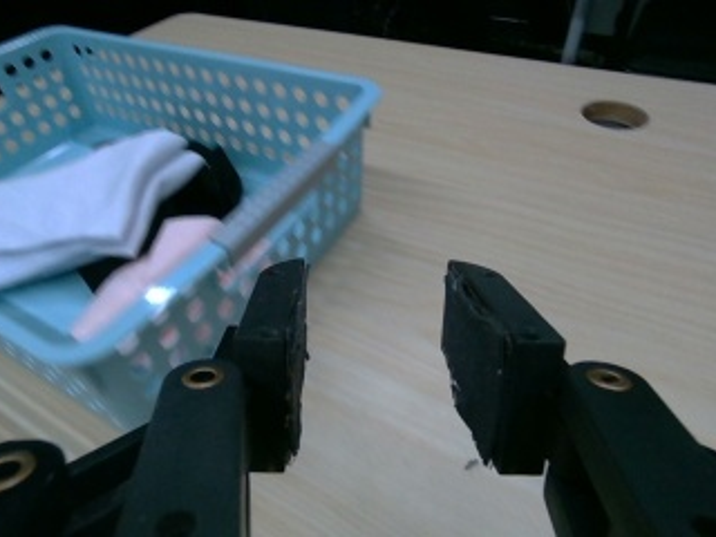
**Report the point-to-point distance between the basket located at (318, 101) and the black sock located at (218, 186).
(A) 14.3 centimeters
(B) 8.2 centimeters**
(B)

**Okay, the white sock located at (70, 211) versus the surface at (218, 34): which one's closer to the camera?
(A) the white sock located at (70, 211)
(B) the surface at (218, 34)**
(A)

**how much further is the black sock located at (218, 186) than the surface at (511, 495) from the cam
(A) 21.2 centimeters
(B) 41.2 centimeters
(C) 10.9 centimeters**
(C)

**is the basket located at (318, 101) further away than 15 centimeters from cam
(A) Yes
(B) No**
(A)

**What's the camera depth reading for the surface at (551, 166)?
(A) 67.8 centimeters
(B) 35.0 centimeters
(C) 18.0 centimeters**
(B)

**Who's closer to the camera, the surface at (509, 265) or the surface at (656, 446)?
(A) the surface at (656, 446)
(B) the surface at (509, 265)**
(A)

**I need the actual distance from the white sock located at (70, 211) to the surface at (551, 166), not the on-screen one.
(A) 15.0 centimeters
(B) 31.6 centimeters
(C) 66.6 centimeters
(D) 7.1 centimeters**
(B)

